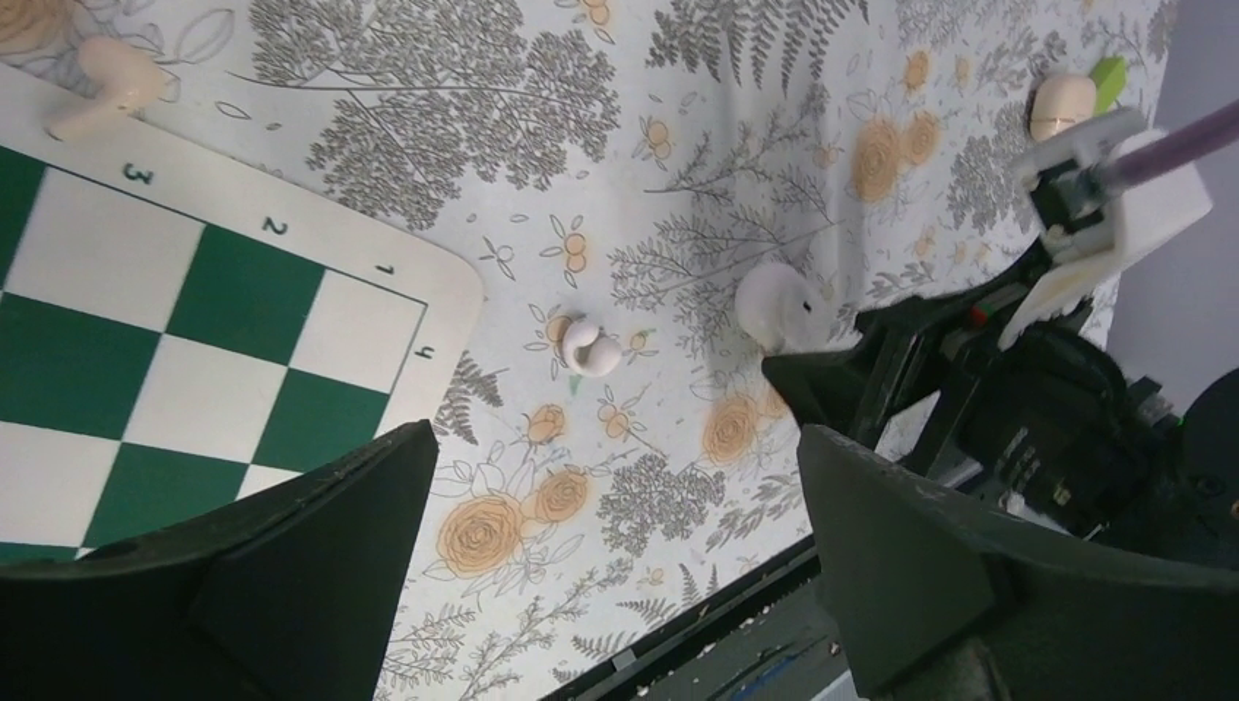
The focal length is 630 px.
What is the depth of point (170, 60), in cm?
17.9
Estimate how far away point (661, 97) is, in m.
0.269
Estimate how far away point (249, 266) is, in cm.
20.2
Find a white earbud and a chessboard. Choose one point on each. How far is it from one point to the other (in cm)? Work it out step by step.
White earbud: pixel (591, 351), depth ≈ 28.0 cm
Chessboard: pixel (238, 324), depth ≈ 20.5 cm
Offset across the image ≈ 11.2 cm
Depth offset = 28.0 − 20.5 = 7.5 cm
Total distance = √(offset across the image² + depth offset²) = √(11.2² + 7.5²) = 13.5 cm
